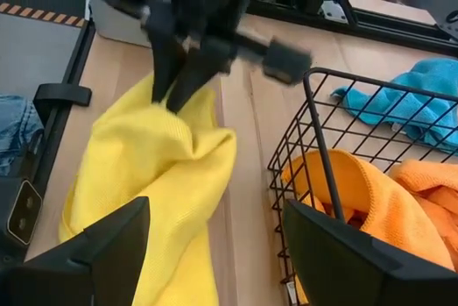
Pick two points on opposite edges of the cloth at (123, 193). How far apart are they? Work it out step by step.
Real size ≈ 12.2 cm
Endpoints: (72, 188), (217, 204)
Size in the image = √((217 - 72)² + (204 - 188)²) = 146 px
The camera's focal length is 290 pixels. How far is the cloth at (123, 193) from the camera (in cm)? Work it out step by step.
Distance from the camera = focal length × real size / size in the image = 290 × 12.2 / 146 = 24.2 cm
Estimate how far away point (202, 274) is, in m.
0.243
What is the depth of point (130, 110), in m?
0.232
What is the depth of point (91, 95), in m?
0.339
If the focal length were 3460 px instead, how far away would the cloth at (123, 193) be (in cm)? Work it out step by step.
Distance from the camera = focal length × real size / size in the image = 3460 × 12.2 / 146 = 289.1 cm
